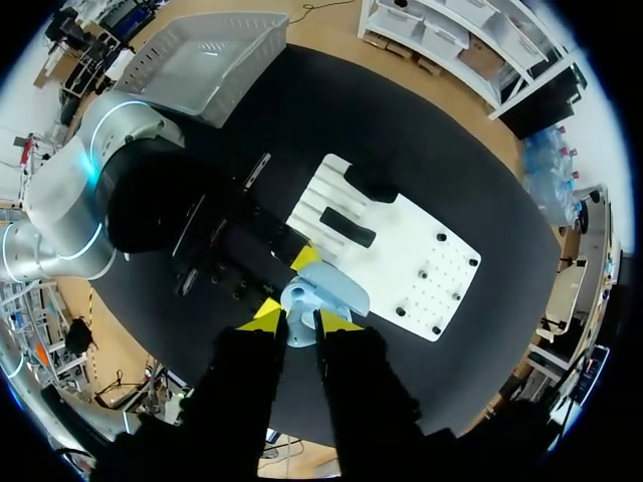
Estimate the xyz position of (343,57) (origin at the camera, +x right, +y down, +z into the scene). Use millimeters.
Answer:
(226, -1165, 1026)

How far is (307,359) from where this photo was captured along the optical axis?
11.08 inches

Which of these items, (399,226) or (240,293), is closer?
(240,293)

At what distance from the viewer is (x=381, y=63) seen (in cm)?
101.2

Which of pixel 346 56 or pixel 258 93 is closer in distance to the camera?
pixel 258 93

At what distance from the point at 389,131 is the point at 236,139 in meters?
0.23

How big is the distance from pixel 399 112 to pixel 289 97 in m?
0.17

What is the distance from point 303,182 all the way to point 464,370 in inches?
18.16

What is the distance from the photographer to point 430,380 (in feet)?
0.89

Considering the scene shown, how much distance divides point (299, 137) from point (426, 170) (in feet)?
0.63

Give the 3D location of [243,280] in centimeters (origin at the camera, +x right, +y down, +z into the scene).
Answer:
(-4.6, 3.3, 14.3)

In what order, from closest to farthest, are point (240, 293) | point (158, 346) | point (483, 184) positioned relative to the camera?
point (240, 293), point (483, 184), point (158, 346)

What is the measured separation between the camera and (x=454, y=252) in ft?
0.87

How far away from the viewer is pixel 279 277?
282 mm

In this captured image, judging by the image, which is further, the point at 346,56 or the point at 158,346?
the point at 346,56

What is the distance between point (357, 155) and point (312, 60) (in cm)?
20.3

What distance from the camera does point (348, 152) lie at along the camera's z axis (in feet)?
0.91

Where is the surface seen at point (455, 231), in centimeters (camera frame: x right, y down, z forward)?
(22.5, -0.4, 27.0)

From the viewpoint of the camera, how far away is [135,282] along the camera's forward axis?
0.29 m

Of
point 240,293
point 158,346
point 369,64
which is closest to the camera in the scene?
point 240,293

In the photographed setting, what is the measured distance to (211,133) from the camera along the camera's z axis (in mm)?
285

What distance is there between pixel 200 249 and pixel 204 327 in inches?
8.60

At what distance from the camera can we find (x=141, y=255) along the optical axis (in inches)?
11.41
